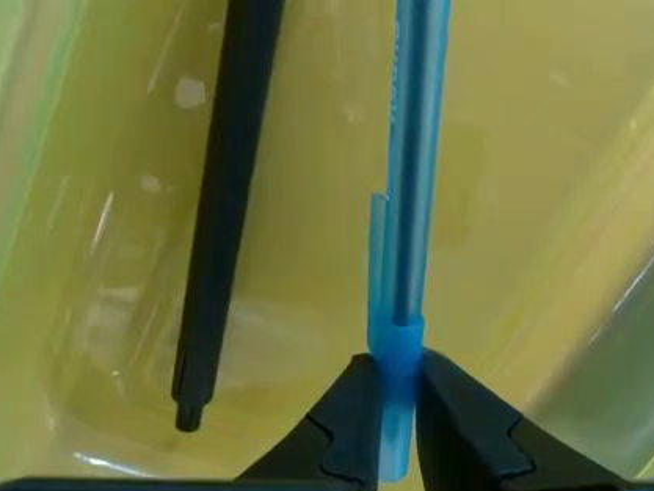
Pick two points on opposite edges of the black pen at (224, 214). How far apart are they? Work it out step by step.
Physical span ≈ 1.0 cm
Opposite edges: (198, 210), (246, 218)
Apparent span = √((246 − 198)² + (218 − 210)²) = 49 px
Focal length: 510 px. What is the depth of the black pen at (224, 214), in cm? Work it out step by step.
Depth = focal length × physical span / apparent span = 510 × 1.0 / 49 = 10.4 cm
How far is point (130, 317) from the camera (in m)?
0.119
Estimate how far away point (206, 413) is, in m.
0.133
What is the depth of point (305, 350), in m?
0.132
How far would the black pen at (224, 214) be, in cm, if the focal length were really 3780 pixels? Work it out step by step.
Depth = focal length × physical span / apparent span = 3780 × 1.0 / 49 = 77.1 cm
